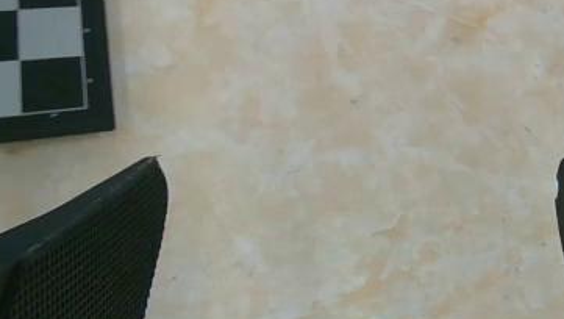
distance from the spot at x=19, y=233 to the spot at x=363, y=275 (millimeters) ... 331
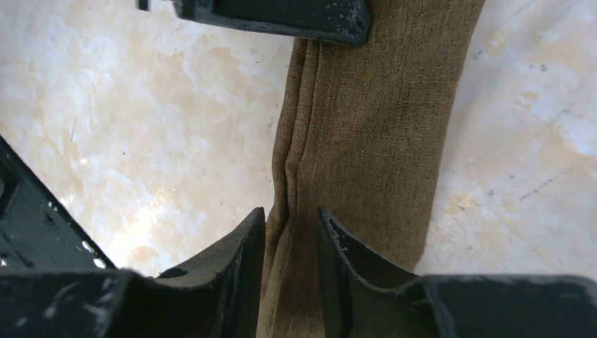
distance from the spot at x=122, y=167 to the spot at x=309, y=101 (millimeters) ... 148
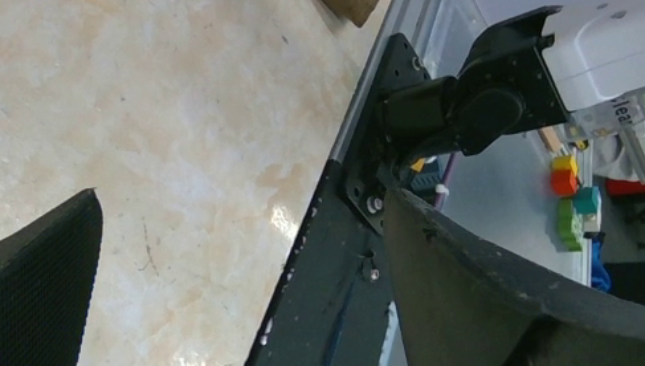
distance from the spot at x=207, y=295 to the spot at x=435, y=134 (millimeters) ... 230
